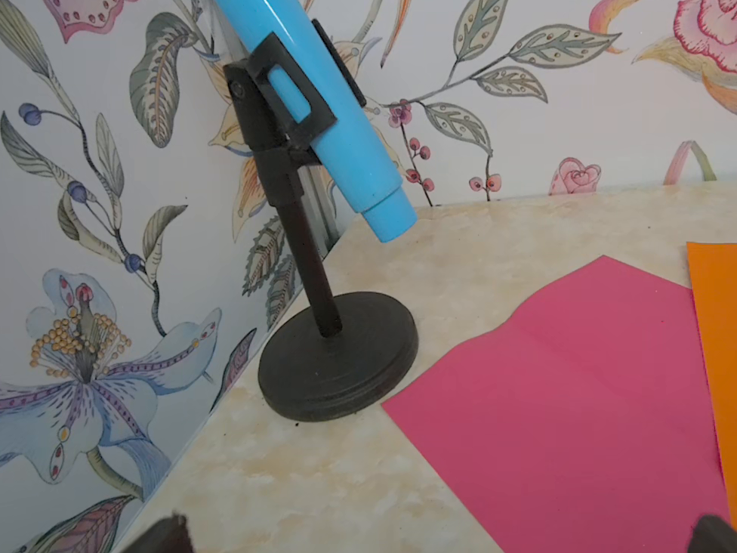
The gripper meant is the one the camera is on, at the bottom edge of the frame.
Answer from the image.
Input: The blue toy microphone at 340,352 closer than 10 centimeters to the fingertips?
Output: No
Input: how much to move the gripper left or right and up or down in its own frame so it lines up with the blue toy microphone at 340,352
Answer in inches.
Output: Left 2.6 inches, down 4.4 inches
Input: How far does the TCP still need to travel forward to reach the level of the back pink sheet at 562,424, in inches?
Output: 5.7 inches
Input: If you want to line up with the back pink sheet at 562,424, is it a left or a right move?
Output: Right
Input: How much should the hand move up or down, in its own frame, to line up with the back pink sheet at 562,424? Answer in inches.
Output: Down 4.3 inches
